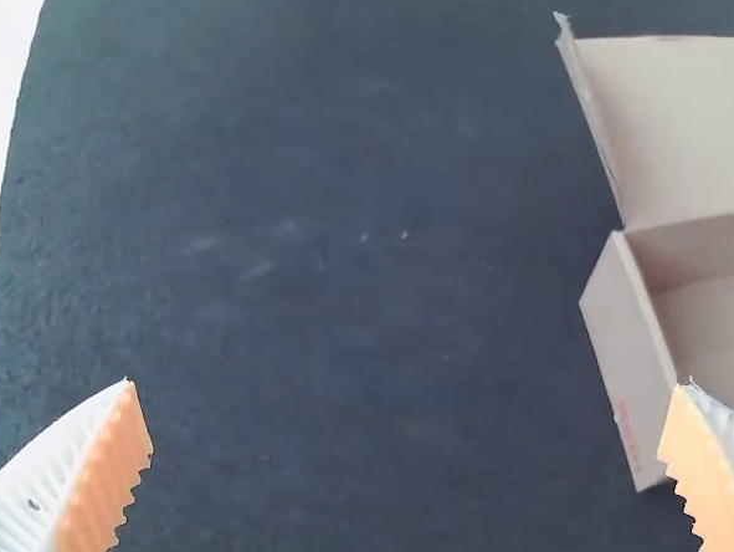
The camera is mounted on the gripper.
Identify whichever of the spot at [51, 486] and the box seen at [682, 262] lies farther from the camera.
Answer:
the box seen at [682, 262]
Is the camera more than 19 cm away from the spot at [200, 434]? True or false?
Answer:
true
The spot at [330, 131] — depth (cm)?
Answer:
about 48.7 cm
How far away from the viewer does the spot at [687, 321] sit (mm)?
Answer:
about 403 mm
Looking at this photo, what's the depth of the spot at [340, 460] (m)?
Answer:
about 0.377 m
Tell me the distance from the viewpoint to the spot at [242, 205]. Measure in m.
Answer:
about 0.460 m
